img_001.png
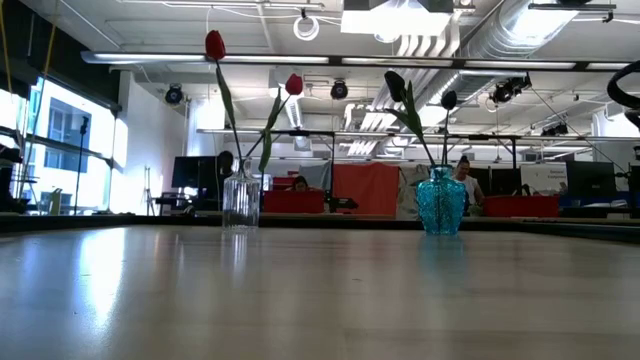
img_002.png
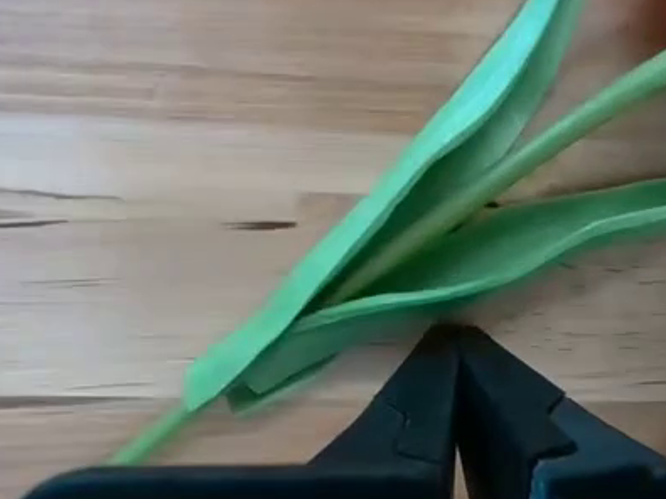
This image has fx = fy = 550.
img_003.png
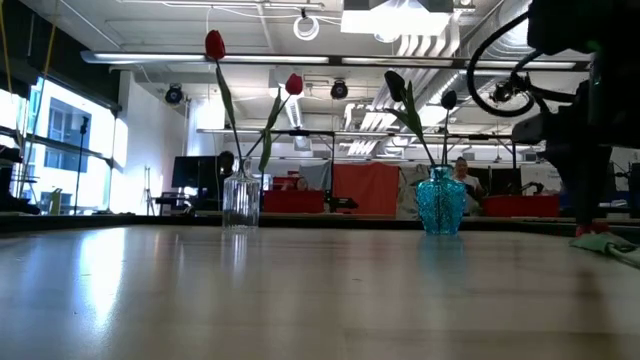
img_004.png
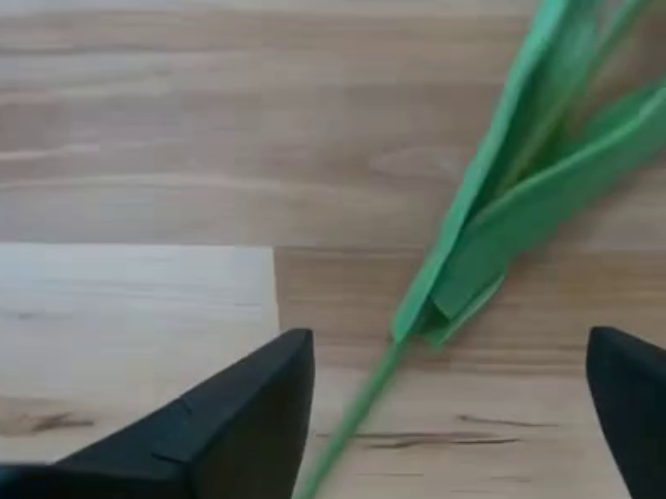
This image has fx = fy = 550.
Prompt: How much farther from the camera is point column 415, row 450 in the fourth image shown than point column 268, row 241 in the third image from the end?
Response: 4.8 cm.

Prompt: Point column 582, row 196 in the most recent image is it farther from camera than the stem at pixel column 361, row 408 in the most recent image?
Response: No.

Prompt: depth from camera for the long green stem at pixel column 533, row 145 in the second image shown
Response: 8.2 cm.

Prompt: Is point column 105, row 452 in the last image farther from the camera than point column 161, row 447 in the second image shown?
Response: No.

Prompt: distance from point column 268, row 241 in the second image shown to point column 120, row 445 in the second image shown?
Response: 5.5 cm.

